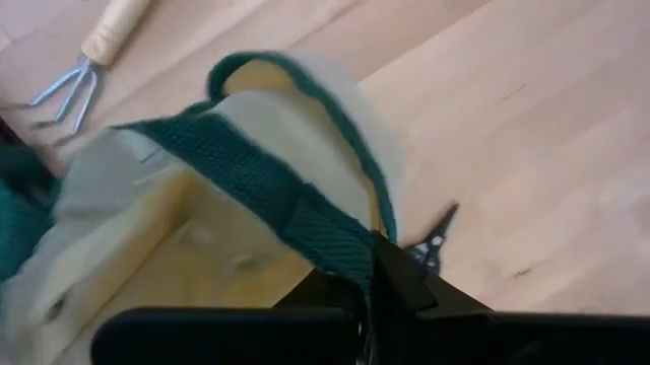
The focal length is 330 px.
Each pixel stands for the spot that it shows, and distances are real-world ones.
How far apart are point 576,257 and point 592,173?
0.282 feet

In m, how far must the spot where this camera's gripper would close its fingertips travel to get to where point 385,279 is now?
0.035

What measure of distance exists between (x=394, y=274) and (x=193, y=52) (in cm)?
22.8

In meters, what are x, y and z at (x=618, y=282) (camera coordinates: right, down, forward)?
(0.307, 0.102, 0.344)

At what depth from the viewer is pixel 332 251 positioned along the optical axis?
0.274ft

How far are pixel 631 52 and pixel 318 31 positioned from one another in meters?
0.272

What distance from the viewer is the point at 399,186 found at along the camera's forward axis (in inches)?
11.06

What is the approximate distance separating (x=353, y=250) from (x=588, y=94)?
1.034 ft

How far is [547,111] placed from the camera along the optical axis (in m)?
0.285

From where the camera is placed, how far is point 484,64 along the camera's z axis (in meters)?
0.267

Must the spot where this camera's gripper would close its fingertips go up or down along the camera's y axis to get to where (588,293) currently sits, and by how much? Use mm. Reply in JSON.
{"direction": "down", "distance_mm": 95}

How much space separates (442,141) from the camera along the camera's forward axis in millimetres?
278

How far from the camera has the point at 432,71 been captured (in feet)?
0.860

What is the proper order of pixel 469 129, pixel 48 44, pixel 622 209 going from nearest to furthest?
pixel 48 44
pixel 469 129
pixel 622 209

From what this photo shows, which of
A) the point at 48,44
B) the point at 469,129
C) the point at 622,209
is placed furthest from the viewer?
the point at 622,209

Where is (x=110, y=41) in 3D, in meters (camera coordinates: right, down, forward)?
(-0.148, -0.099, 0.221)

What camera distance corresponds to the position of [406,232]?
29.4cm

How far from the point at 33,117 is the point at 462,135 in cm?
32.7

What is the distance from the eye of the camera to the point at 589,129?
0.295 meters

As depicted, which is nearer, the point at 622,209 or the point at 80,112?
the point at 80,112

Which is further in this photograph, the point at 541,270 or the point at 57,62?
the point at 541,270

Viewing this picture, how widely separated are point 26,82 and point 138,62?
75 mm

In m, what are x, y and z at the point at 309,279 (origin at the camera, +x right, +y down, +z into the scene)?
(-0.004, 0.020, 0.069)

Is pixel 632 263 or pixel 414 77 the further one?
pixel 632 263

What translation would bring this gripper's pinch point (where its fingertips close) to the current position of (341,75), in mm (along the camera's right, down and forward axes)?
(0, -104, 143)

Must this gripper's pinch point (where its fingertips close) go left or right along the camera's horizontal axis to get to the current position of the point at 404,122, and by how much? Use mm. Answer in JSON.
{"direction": "right", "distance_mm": 53}

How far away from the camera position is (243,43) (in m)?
0.238
